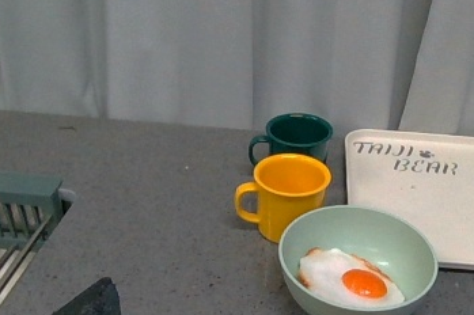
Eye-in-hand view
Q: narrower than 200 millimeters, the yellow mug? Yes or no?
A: yes
